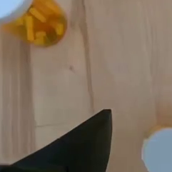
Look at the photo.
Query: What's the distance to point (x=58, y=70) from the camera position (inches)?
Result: Around 7.6in.
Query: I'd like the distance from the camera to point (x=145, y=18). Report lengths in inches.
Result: Around 7.0in.
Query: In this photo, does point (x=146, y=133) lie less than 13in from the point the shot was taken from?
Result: Yes.
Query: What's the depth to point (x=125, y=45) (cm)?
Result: Around 18.1cm.
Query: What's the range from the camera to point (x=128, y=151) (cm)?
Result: Around 17.3cm.
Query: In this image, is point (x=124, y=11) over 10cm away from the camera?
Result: Yes.
